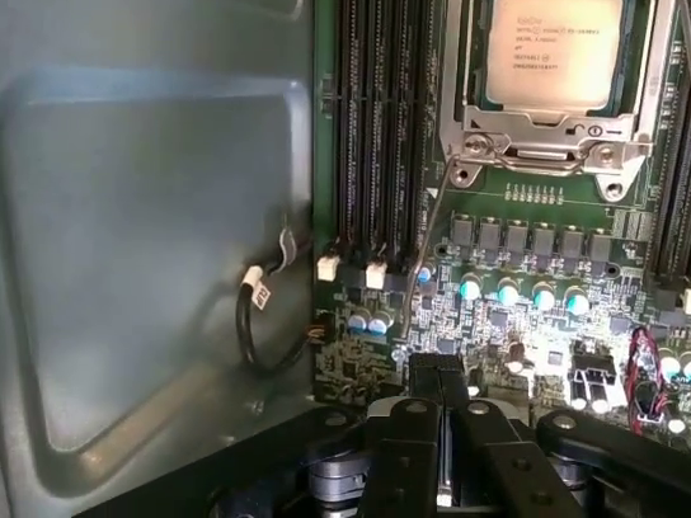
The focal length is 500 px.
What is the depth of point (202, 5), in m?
0.134
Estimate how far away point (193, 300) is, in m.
0.150
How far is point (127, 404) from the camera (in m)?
0.125
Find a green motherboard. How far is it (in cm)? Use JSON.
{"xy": [537, 320], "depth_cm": 20.3}
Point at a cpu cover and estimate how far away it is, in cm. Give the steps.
Pixel: (549, 141)
Edge pixels: (445, 44), (668, 58)
Size in the image = sqrt((668 - 445)^2 + (58 - 44)^2) = 223 px
Real size: about 7.6 cm
Distance = focal length * real size / size in the image = 500 * 7.6 / 223 = 17.0 cm
